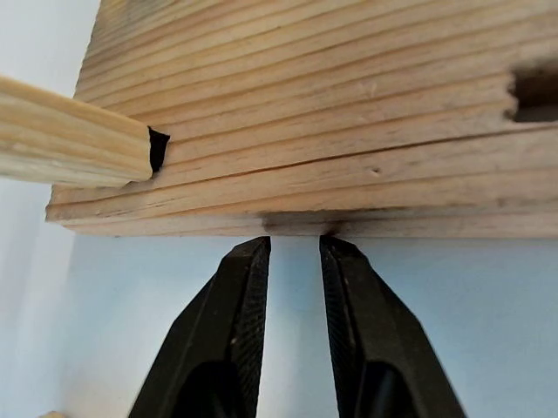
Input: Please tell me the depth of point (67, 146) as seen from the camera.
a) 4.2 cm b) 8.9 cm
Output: b
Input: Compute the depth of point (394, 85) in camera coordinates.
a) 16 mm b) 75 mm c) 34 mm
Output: b
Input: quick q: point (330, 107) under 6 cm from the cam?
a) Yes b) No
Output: b
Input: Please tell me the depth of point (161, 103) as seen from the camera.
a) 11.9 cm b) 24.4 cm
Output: a
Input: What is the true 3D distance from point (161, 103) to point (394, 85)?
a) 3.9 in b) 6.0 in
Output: a
